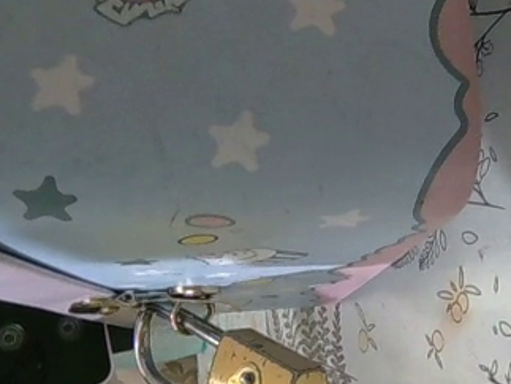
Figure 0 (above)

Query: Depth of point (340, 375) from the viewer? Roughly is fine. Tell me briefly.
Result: Around 221mm.
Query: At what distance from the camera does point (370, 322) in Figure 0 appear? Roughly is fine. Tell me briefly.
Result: The camera is 194mm from point (370, 322) in Figure 0.
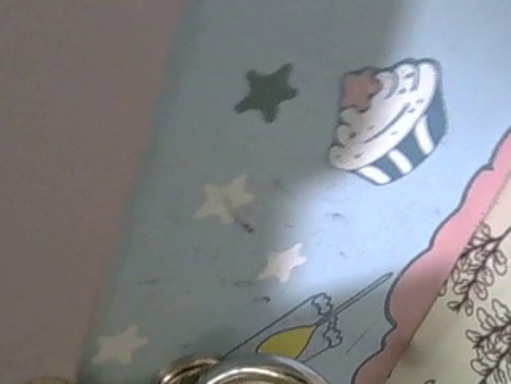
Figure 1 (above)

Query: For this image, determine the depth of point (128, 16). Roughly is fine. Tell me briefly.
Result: Approximately 58mm.
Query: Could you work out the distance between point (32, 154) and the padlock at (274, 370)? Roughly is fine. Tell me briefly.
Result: I'd say 42mm.
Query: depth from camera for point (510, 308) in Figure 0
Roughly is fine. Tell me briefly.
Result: Depth: 120mm.
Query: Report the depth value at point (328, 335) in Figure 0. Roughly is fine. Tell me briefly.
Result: It's 236mm away.
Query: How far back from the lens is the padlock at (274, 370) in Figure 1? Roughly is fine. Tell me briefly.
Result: 82mm.
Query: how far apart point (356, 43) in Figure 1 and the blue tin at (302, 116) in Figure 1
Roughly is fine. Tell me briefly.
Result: Straight line: 10mm.
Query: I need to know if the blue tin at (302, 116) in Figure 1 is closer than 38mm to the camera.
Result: No
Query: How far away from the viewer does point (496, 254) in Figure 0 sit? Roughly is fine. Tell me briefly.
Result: Maybe 126mm.
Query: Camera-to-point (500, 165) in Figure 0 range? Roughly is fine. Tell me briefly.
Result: That's 125mm.
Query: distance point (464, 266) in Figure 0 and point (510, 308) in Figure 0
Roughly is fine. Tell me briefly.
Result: About 20mm.
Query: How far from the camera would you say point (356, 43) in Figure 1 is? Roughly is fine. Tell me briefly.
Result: That's 70mm.
